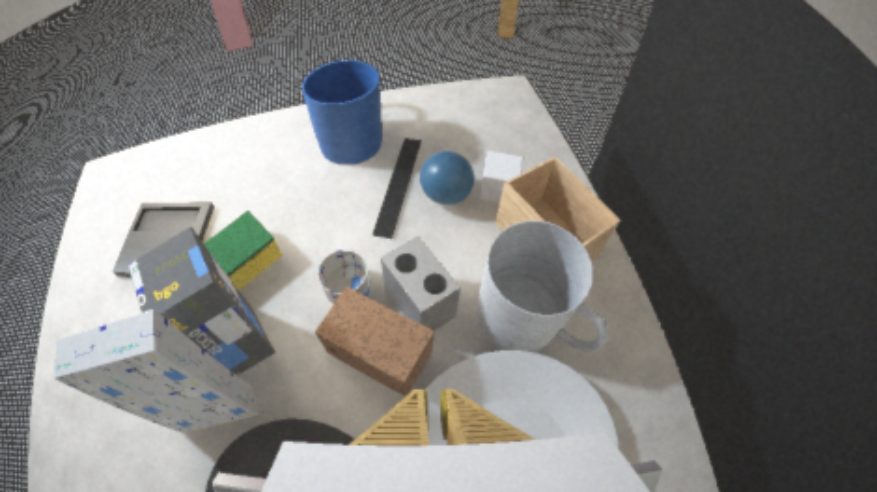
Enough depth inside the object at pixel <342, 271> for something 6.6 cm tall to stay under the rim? Nope.
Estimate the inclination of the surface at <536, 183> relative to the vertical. About 1°.
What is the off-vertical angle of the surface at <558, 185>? About 0°.
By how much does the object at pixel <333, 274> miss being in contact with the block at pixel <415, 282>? About 1.7 cm.
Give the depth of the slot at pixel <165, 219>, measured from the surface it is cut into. About 0.9 cm.
